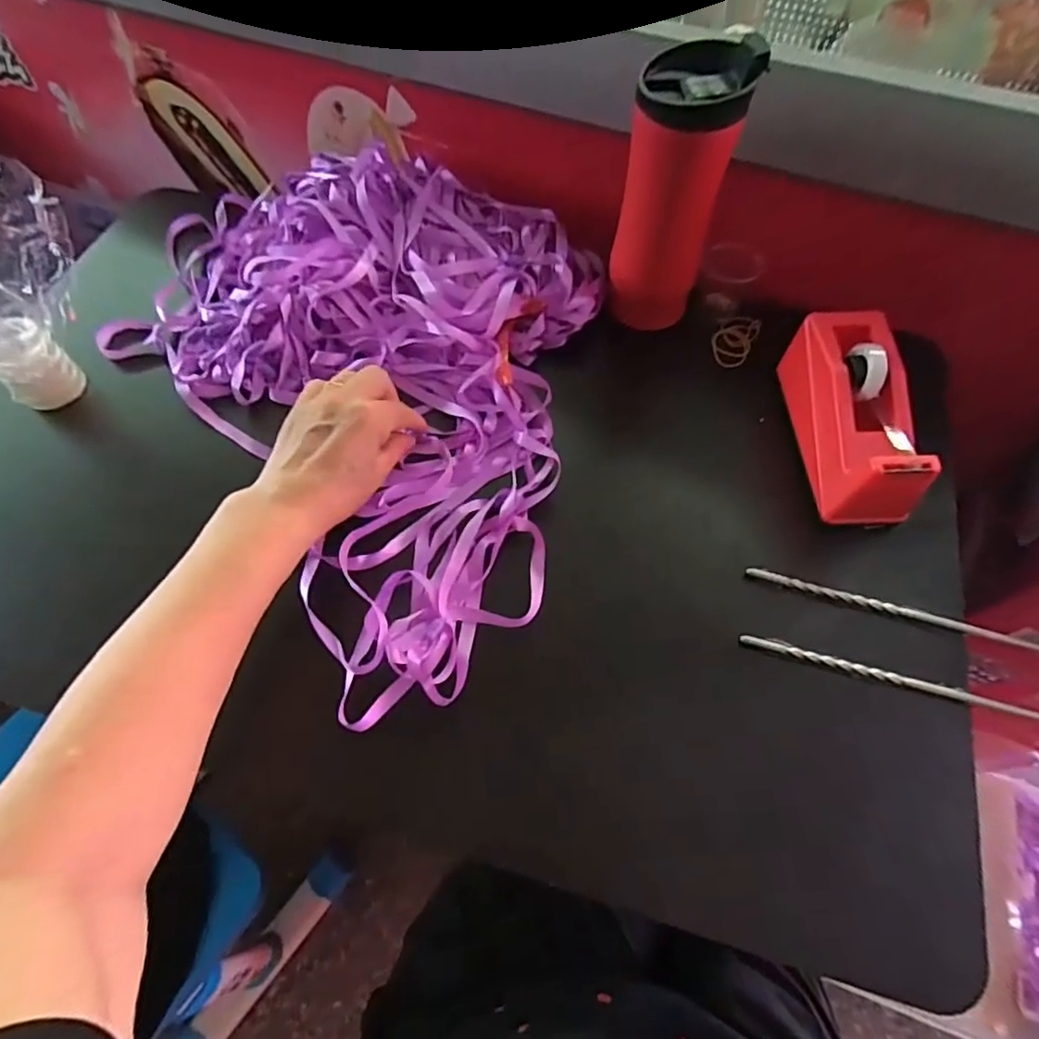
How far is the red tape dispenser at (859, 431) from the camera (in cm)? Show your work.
Edge pixels: (826, 313), (890, 525)
Actual span ≈ 15.8 cm
Span in the image = √((890 − 826)² + (525 − 313)²) = 221 px
Focal length ≈ 600 px
Depth = focal length × actual span ÷ span in the image = 600 × 15.8 ÷ 221 = 42.9 cm
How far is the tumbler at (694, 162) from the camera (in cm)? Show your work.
Edge pixels: (724, 35), (625, 325)
Actual span ≈ 23.5 cm
Span in the image = √((724 − 625)² + (325 − 35)²) = 306 px
Depth = focal length × actual span ÷ span in the image = 600 × 23.5 ÷ 306 = 46.1 cm
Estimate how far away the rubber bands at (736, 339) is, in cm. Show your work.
Edge pixels: (735, 317), (735, 368)
Actual span ≈ 4.5 cm
Span in the image = 368 − 317 = 51 px
Depth = focal length × actual span ÷ span in the image = 600 × 4.5 ÷ 51 = 52.9 cm
